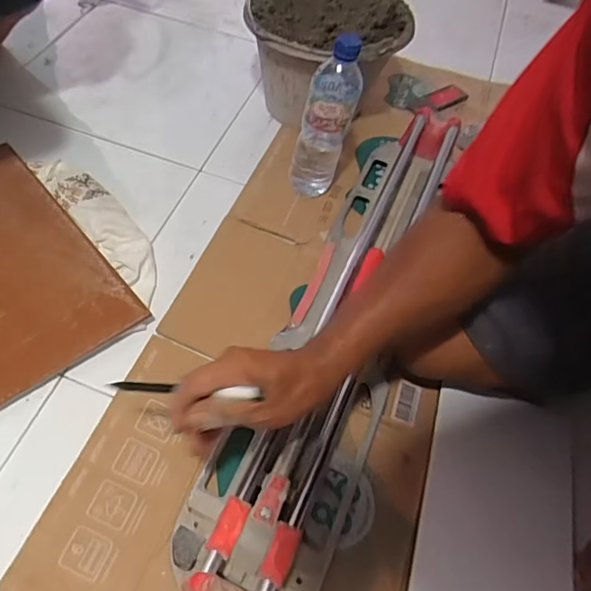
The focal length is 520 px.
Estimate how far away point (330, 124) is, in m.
0.680
